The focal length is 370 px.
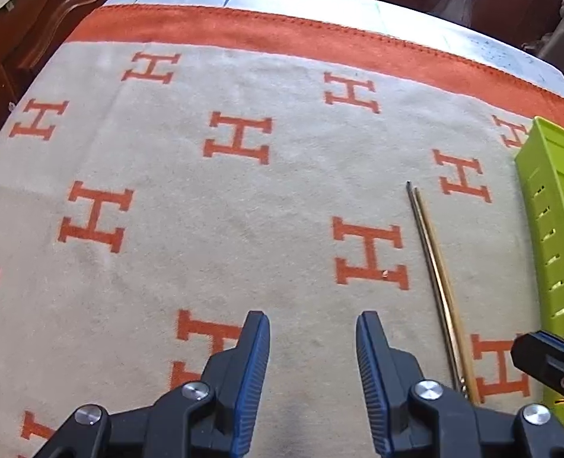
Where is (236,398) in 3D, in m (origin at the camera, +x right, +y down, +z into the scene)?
(-0.011, 0.040, 0.079)

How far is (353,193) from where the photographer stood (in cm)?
23.9

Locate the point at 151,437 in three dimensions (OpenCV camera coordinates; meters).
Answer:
(-0.028, 0.043, 0.063)

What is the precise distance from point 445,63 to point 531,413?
0.377 metres

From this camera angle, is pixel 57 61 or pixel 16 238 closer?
pixel 16 238

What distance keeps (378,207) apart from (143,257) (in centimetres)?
15.2

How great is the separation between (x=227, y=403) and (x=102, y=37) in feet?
1.192

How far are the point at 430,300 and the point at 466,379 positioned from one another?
0.055 m

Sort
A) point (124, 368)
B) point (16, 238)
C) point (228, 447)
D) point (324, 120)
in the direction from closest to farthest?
1. point (228, 447)
2. point (124, 368)
3. point (16, 238)
4. point (324, 120)

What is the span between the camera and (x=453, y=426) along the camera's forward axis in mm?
63

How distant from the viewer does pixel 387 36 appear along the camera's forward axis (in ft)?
1.137

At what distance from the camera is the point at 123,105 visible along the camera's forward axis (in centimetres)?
25.6

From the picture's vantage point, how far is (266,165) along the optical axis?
243 millimetres

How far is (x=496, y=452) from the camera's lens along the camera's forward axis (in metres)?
0.059

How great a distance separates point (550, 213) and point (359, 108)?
0.175 meters

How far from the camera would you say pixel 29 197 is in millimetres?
210

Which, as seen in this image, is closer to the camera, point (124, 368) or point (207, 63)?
point (124, 368)

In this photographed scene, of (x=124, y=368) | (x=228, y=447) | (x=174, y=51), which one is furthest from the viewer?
(x=174, y=51)

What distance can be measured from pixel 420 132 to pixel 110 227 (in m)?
0.244

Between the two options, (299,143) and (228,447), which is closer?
(228,447)

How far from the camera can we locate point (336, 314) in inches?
7.83

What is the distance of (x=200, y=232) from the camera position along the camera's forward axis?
0.214m

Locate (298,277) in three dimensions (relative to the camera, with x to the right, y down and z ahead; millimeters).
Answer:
(9, 28, 207)
